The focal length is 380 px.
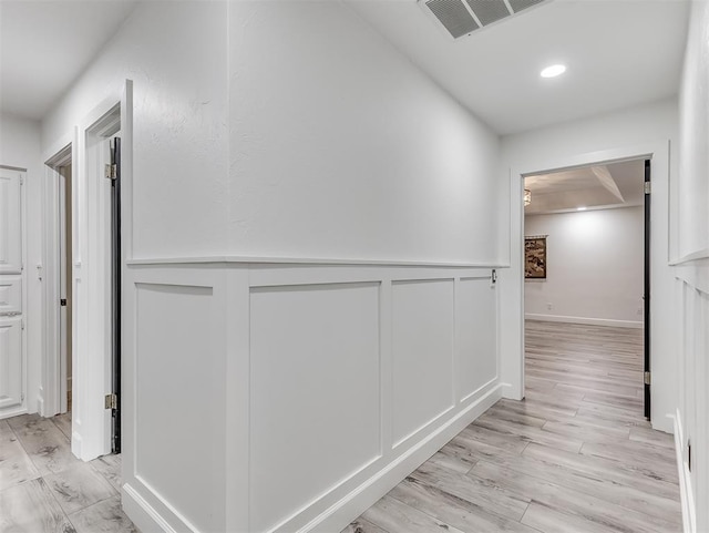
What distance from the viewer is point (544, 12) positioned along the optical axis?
6.03 ft

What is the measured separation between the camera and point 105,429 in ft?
7.70

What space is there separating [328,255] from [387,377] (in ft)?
2.47

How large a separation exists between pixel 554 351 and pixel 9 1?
6078 millimetres

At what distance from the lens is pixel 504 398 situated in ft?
11.1

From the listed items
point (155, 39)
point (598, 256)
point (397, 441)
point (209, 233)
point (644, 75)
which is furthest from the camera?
point (598, 256)

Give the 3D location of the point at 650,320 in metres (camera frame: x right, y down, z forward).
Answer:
(2.20, 0.40, 2.83)

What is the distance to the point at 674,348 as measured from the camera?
2.69 meters

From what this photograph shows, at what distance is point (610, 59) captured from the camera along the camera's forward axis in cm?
224

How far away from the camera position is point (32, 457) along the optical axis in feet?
7.77

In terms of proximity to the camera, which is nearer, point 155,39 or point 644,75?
point 155,39

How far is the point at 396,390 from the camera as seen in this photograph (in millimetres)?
2053

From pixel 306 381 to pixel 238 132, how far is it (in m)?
0.98

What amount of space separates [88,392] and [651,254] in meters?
3.90

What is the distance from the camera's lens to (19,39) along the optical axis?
2.00 m

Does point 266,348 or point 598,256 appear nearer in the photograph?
point 266,348

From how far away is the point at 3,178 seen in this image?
2990mm

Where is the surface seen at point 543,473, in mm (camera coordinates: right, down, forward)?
(1068, 1171, 2150)

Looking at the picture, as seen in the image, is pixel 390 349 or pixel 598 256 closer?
pixel 390 349

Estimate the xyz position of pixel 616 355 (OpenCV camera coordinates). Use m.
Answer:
(3.49, 1.18, 5.06)

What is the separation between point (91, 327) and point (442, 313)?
217 centimetres

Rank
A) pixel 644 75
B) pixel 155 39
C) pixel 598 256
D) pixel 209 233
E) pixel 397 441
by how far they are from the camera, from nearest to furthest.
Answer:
1. pixel 209 233
2. pixel 155 39
3. pixel 397 441
4. pixel 644 75
5. pixel 598 256

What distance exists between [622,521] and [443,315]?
4.32 feet
